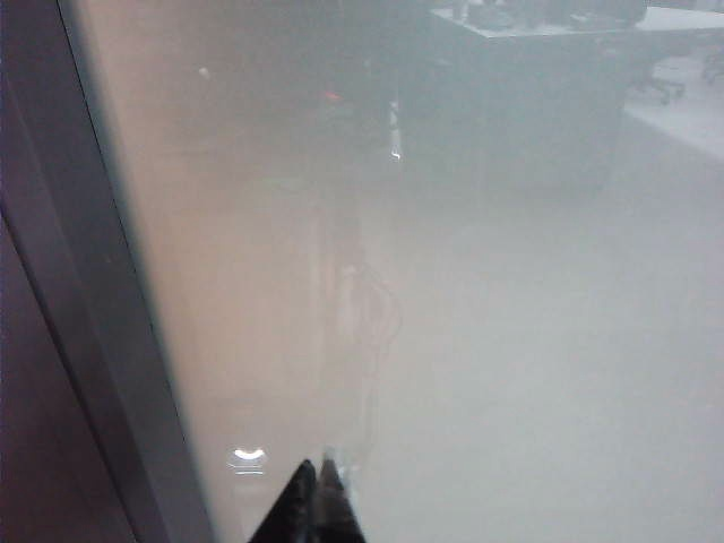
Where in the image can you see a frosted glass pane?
(453, 341)

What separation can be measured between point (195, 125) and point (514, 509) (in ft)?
1.224

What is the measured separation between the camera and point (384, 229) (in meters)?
0.329

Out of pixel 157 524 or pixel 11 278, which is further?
pixel 157 524

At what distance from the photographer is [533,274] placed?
13.35 inches

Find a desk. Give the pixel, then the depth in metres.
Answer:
[543,68], 0.283 metres

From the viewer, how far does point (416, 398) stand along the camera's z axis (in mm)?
382

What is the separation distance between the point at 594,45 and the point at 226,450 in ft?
1.245

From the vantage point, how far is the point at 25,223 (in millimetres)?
281

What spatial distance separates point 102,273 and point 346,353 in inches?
6.56

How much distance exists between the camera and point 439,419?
389 mm

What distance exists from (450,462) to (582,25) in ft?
1.029

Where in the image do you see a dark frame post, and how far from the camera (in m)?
(79,317), 0.305 m

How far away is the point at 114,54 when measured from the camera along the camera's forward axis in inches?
11.33

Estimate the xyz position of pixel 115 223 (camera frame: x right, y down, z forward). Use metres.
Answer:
(-0.161, -0.030, 0.330)

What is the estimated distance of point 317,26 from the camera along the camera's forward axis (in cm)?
27.7

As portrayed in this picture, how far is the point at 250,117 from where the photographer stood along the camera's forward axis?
0.300 m

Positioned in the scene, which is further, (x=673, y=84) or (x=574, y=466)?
(x=574, y=466)

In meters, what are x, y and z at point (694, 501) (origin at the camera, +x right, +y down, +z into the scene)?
(0.252, 0.180, 0.398)
